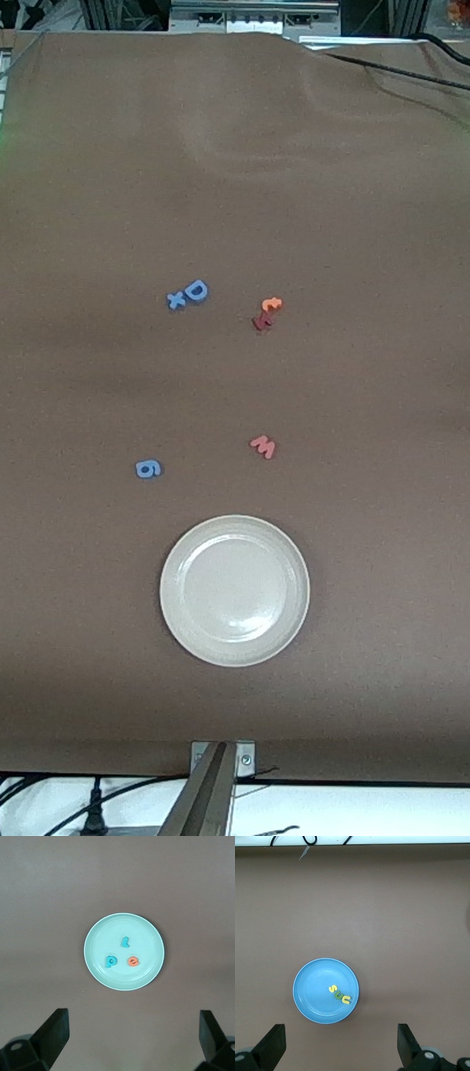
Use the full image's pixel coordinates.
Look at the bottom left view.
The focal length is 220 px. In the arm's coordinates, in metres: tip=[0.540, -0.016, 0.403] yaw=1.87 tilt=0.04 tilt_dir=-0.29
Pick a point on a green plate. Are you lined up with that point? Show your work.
Green plate: at (143, 936)
Spot straight below the gripper: (148, 933)
Offset right in the image: about -0.013 m
Offset up in the image: about -0.007 m
Image right, in the arm's axes = (cos(yaw), sin(yaw)) = (cos(1.87), sin(1.87)) = (-0.295, 0.956)
Image up, in the arm's axes = (-sin(yaw), cos(yaw)) = (-0.956, -0.295)
Move = offset right * image right + offset up * image up = -0.013 * (-0.295, 0.956) + (-0.007) * (-0.956, -0.295) = (0.011, -0.010) m
Target = tip + move = (0.540, -0.016) + (0.011, -0.010) = (0.551, -0.026) m
Length of the move = sqrt(0.011^2 + (-0.010)^2) = 0.015 m
Lined up (within 0.02 m)? 0.015 < 0.02, so yes
